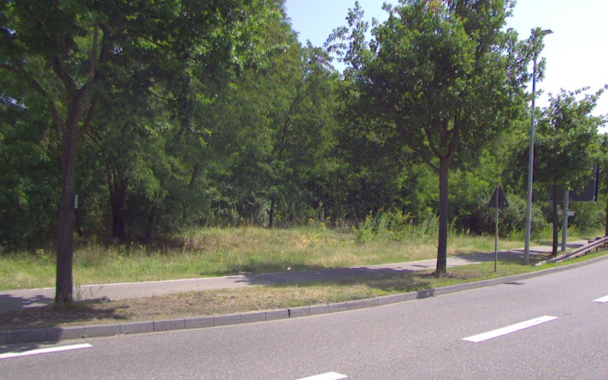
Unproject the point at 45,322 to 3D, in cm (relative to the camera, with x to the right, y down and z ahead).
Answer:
(-383, 189, 755)

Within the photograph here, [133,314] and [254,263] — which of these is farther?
[254,263]

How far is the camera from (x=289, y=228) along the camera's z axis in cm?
2750

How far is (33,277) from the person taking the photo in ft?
38.6

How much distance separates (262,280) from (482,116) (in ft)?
23.5

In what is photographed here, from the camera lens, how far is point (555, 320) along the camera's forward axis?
884 centimetres

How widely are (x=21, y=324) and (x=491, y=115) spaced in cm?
1214

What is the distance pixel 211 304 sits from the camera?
9306 mm

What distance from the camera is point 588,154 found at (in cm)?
2128

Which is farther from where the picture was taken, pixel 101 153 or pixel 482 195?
pixel 482 195

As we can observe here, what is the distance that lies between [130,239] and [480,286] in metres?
12.8

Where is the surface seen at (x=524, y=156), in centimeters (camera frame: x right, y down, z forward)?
(975, -142, 2321)

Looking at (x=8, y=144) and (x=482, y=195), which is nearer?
(x=8, y=144)

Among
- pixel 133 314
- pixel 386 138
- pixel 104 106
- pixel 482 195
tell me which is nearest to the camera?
pixel 133 314

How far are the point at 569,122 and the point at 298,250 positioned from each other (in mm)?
13464

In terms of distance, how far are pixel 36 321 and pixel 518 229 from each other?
33.8 metres

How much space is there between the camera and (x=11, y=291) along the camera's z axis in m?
10.3

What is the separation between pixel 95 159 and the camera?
17497mm

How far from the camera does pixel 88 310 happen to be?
8293 millimetres

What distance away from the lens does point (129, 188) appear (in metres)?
20.4

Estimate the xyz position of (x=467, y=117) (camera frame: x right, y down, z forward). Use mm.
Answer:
(4661, -1977, 15012)

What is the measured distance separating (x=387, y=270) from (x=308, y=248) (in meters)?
3.86

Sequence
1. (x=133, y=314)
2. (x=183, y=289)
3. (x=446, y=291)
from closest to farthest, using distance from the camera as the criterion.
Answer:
(x=133, y=314) → (x=183, y=289) → (x=446, y=291)
